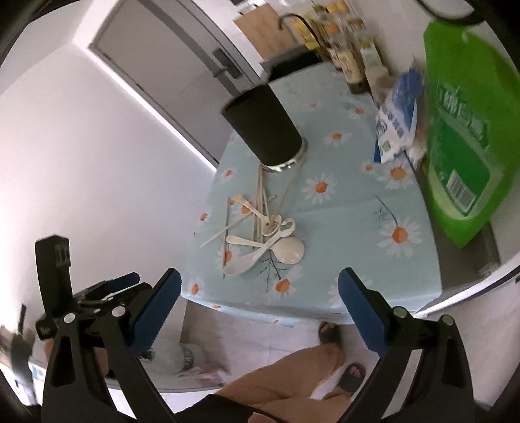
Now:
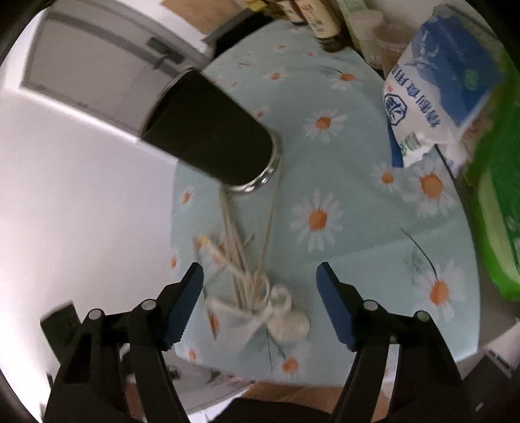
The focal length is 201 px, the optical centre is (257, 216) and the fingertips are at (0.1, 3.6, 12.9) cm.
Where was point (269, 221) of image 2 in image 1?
[288, 186]
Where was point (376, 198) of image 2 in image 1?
[360, 177]
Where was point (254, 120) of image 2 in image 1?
[294, 127]
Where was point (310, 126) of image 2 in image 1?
[329, 138]
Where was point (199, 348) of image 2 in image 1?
[204, 280]
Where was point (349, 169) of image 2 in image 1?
[346, 161]
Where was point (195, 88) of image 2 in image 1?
[267, 93]
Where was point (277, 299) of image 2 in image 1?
[285, 225]
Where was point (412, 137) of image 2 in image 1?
[387, 143]
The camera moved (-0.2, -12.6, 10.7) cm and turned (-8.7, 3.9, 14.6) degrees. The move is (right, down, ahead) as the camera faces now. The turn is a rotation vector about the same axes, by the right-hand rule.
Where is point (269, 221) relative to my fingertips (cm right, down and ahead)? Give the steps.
Match in image 1: (288, 186)
Lens distortion: small
Corrected for the turn = (288, 186) rotated by (8.7, -3.9, -14.6) degrees = (262, 149)
Disparity in y = 149 - 221 = -72 px
Pixels from centre = 149 - 216 = -67 px
Depth = (focal length * move down - pixels from centre * move ahead) / disparity = (201 * (-12.6) - (-67) * 10.7) / (-72) = (-2532.6 - (-716.9)) / (-72) = -1815.7 / (-72) = 25.2 cm
Right of the camera = (x - centre x) * depth / focal length = (269 - 257) * 25.2 / 201 = 1.5 cm
Down from the camera = (y - centre y) * depth / focal length = (221 - 216) * 25.2 / 201 = 0.6 cm
Offset = (right, down, depth) - fingertips = (1.5, 0.6, 25.2) - (0.1, 3.6, 12.9) = (1.4, -3.0, 12.3) cm
Is that point where the fingertips would close? no
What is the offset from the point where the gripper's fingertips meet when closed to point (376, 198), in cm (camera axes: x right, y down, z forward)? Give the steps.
Match in image 1: (360, 177)
Lens distortion: too large to triangulate
Depth ≈ 18.2 cm
Right of the camera ≈ 12.4 cm
Down from the camera ≈ -1.8 cm
Offset = (right, down, depth) - fingertips = (12.4, -1.8, 18.2) - (0.1, 3.6, 12.9) = (12.3, -5.4, 5.3) cm
Is that point where the fingertips would close? no
